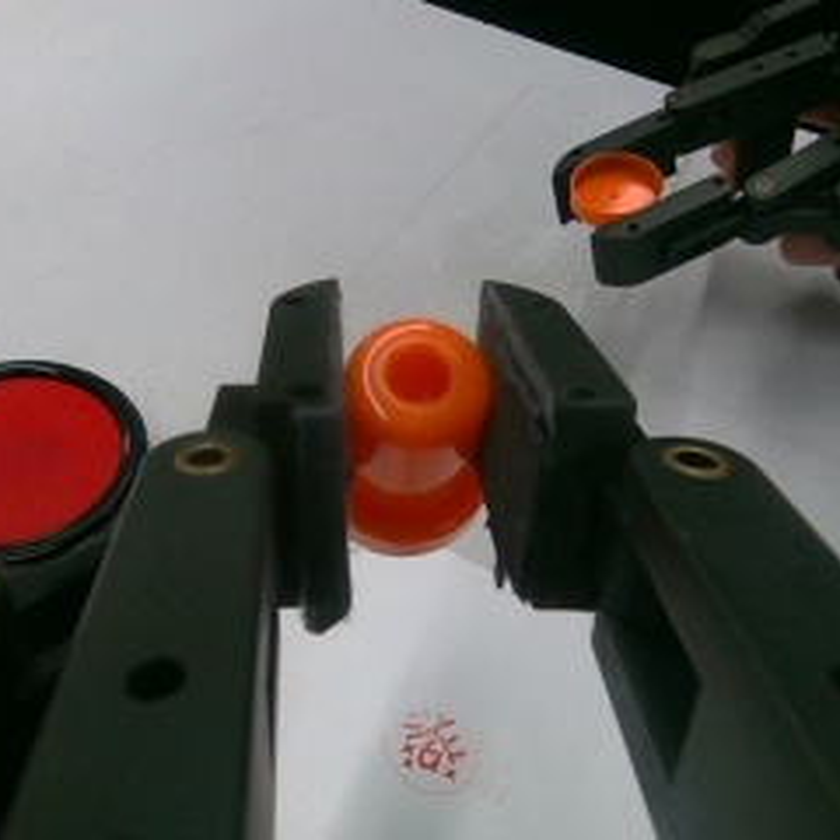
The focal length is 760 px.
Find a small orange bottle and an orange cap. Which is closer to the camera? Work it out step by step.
Small orange bottle: pixel (414, 365), depth ~ 10.3 cm
Orange cap: pixel (617, 183), depth ~ 23.7 cm
Depths: 10.3 < 23.7
Answer: small orange bottle
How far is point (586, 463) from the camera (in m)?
0.08
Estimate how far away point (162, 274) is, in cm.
27.1
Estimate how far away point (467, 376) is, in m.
0.10
